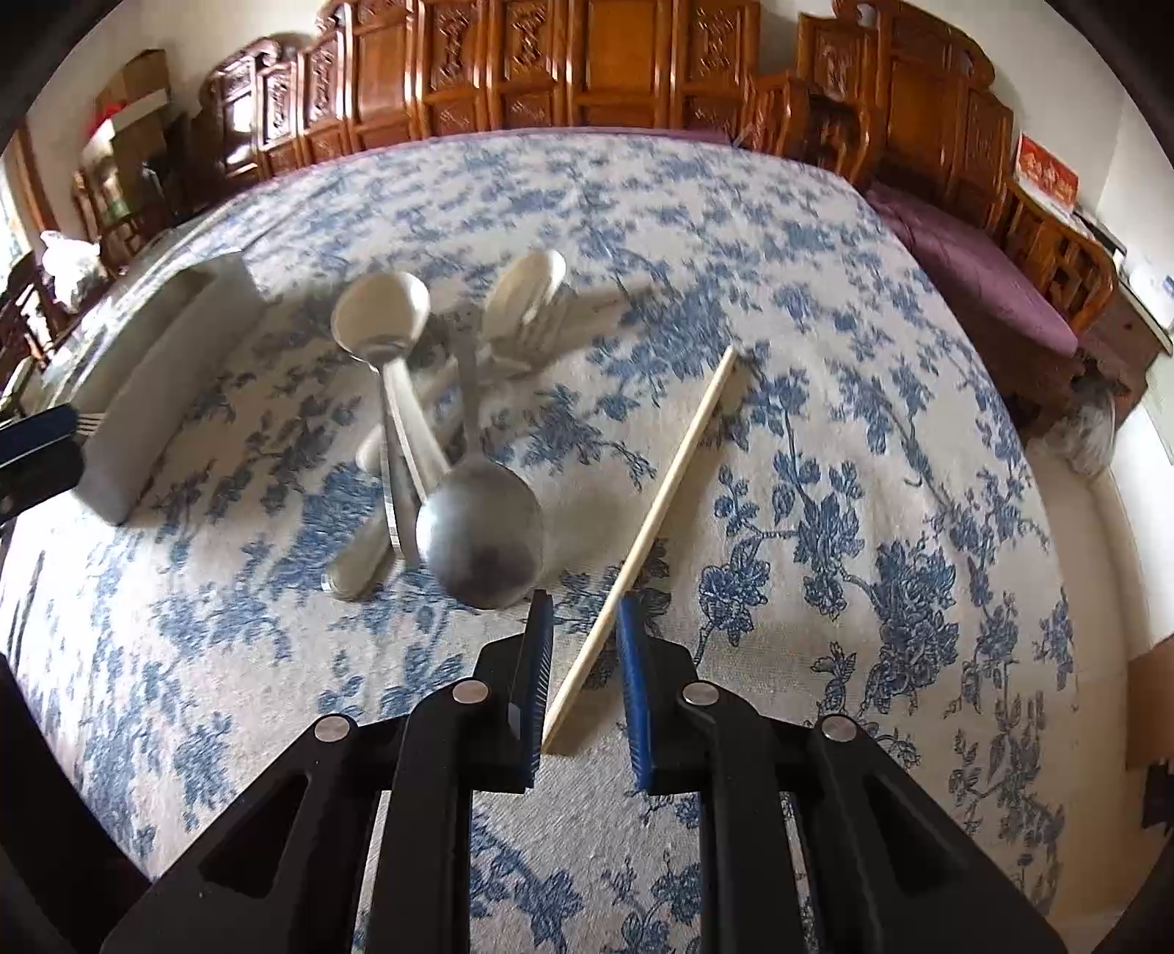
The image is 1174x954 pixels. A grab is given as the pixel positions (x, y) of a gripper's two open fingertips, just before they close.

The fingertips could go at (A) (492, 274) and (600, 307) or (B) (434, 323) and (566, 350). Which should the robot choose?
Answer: A

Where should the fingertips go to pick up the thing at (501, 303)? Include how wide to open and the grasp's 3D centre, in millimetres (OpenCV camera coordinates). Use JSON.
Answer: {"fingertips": [[486, 292], [565, 315]], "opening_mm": 53, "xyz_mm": [-33, -104, 227]}

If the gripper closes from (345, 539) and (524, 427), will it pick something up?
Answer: Yes

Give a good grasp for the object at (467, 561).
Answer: [[368, 519], [472, 437]]

